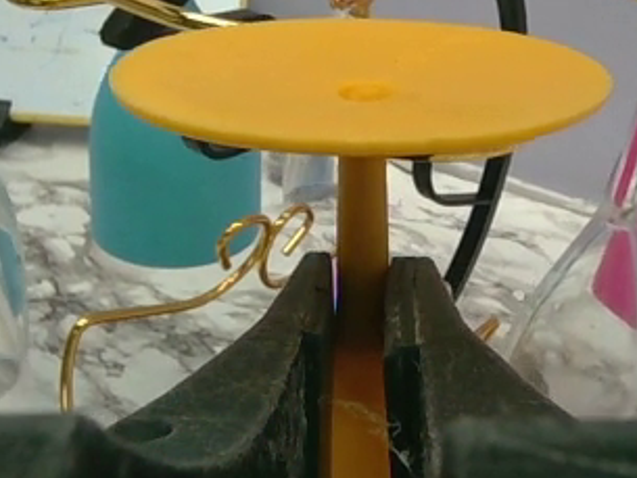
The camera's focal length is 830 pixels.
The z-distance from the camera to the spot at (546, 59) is 13 cm.
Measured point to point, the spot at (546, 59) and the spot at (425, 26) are 3 cm apart.
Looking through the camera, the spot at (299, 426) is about 9 cm away.
